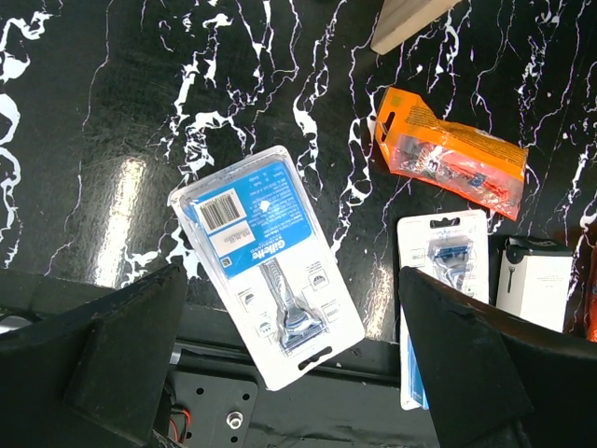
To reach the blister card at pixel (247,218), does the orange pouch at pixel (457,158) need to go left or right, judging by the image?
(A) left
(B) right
A
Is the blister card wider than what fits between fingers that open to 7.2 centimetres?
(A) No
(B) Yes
B
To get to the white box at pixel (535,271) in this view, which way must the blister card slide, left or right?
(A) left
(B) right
B
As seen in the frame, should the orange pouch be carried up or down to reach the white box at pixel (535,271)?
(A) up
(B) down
B
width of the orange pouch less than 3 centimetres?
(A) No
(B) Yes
A
